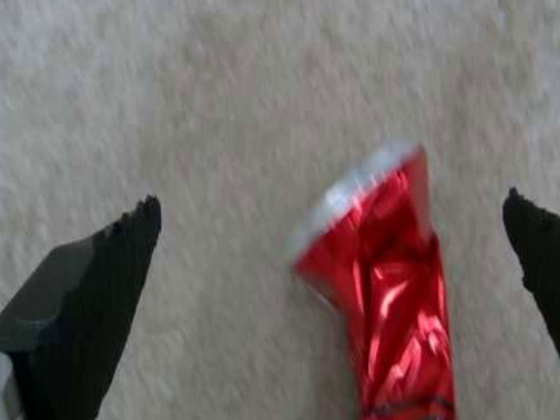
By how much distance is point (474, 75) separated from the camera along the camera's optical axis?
180 millimetres

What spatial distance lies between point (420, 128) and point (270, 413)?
0.105 metres

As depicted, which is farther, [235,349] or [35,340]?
[235,349]

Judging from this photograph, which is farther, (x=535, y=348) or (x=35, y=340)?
(x=535, y=348)

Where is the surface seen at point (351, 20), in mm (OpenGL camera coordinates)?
(32, 63, -185)

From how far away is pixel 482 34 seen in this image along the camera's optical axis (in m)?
0.183

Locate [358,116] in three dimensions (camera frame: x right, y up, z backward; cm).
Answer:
(3.3, 3.0, -17.7)

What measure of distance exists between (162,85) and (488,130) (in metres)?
0.139

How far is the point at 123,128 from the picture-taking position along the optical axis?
177 mm

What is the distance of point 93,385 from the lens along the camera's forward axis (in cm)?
8.8

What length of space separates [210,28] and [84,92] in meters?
0.057

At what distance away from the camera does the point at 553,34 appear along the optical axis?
0.601 feet

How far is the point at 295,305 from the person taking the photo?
0.163 meters

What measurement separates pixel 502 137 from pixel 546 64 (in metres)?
0.035

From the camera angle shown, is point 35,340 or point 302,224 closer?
point 35,340

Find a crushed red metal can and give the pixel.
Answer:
[387,309]

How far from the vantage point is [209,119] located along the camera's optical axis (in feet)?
0.582

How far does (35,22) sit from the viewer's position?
0.611ft
